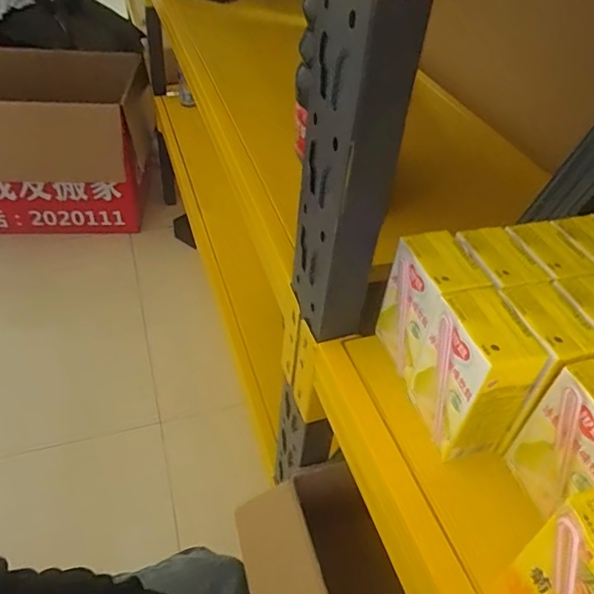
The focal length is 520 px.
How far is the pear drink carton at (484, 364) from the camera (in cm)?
35.4
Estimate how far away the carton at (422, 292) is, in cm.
40.1
